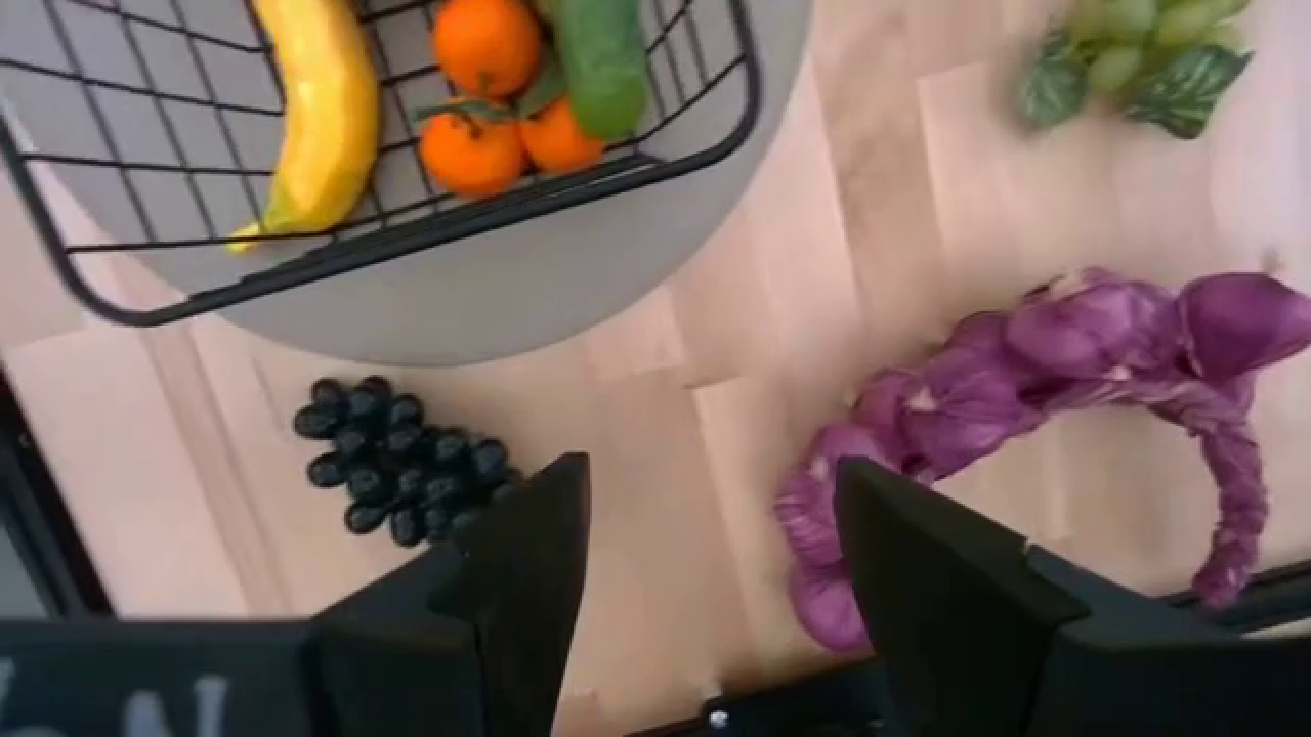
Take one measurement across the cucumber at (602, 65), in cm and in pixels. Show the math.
Actual size ≈ 3.0 cm
Endpoints: (567, 72), (643, 59)
Apparent size = √((643 - 567)² + (72 - 59)²) = 77 px
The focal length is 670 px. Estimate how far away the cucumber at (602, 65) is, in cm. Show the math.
Depth = focal length · actual size / apparent size = 670 · 3.0 / 77 = 26.1 cm
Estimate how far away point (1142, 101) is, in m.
0.309
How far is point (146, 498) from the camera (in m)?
0.343
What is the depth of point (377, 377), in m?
0.332
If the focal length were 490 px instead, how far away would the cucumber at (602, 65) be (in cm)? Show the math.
Depth = focal length · actual size / apparent size = 490 · 3.0 / 77 = 19.1 cm
